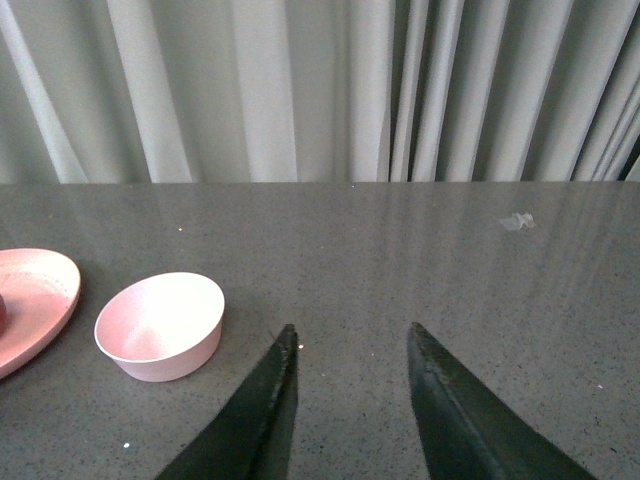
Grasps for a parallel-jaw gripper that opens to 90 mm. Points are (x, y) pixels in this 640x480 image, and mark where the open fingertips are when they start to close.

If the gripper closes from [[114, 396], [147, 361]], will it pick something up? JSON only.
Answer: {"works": true}

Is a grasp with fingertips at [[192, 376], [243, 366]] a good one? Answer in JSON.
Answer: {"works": false, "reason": "finger_hits_object"}

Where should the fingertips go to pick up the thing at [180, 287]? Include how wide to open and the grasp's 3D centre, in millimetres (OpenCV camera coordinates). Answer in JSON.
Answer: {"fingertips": [[184, 334], [250, 322]], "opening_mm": 65, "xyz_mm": [-102, 84, 399]}

